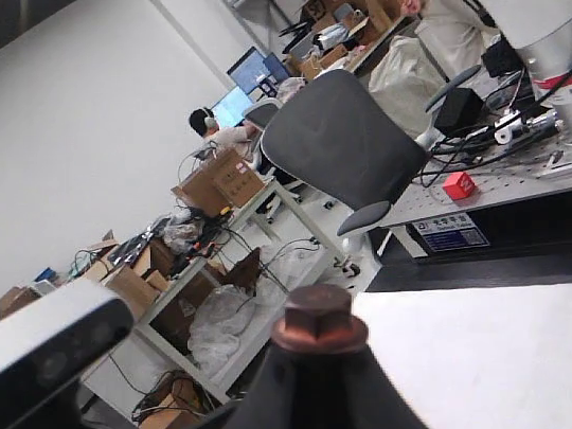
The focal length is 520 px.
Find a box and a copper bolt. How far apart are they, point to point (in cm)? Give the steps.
Box: pixel (237, 180), depth: about 251.1 cm
Copper bolt: pixel (319, 325), depth: about 9.9 cm
Difference in the image plane: about 45.8 cm
Depth difference = 251.1 - 9.9 = 241.2 cm
Distance = sqrt(difference in the image plane^2 + depth difference^2) = sqrt(45.8^2 + 241.2^2) = 245.5 cm
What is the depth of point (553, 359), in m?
0.543
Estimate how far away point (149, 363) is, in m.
2.431
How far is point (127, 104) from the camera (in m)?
3.870
